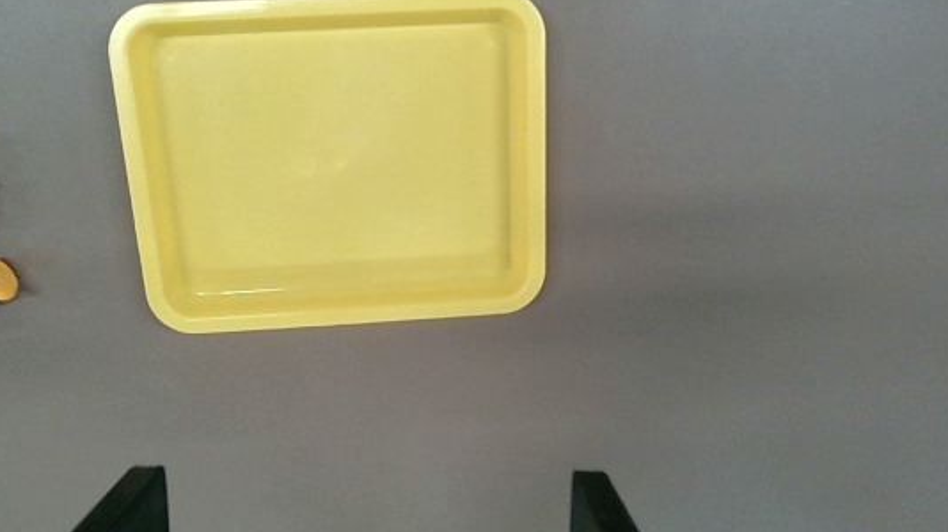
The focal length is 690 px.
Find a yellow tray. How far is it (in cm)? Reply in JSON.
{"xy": [334, 153], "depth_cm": 56.8}
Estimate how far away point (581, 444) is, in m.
0.651
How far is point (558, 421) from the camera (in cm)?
64.3
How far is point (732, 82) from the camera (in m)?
0.573
